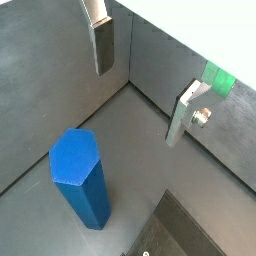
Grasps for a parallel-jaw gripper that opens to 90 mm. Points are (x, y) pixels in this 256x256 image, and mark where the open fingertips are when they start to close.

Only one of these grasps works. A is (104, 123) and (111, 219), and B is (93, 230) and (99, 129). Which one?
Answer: B

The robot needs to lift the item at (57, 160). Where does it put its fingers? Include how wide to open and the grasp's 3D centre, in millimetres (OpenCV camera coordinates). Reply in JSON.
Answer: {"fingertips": [[50, 194], [108, 151]], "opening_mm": 70, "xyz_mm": [-48, 36, 174]}

